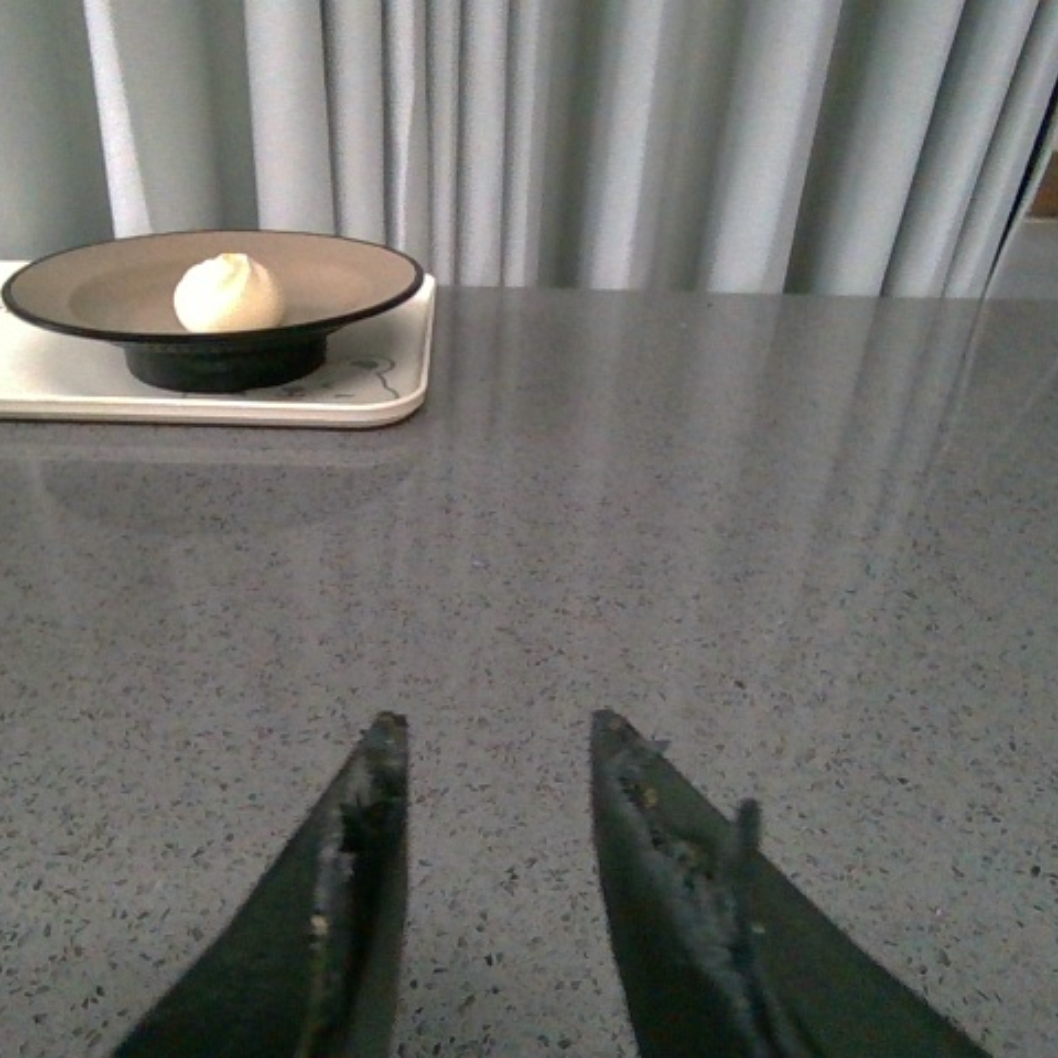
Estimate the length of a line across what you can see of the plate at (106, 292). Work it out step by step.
Real size ≈ 18.3 cm
Opposite edges: (12, 311), (384, 311)
Size in the image = 384 - 12 = 372 px
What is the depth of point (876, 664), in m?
0.28
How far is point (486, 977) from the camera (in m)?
0.18
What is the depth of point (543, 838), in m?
0.22
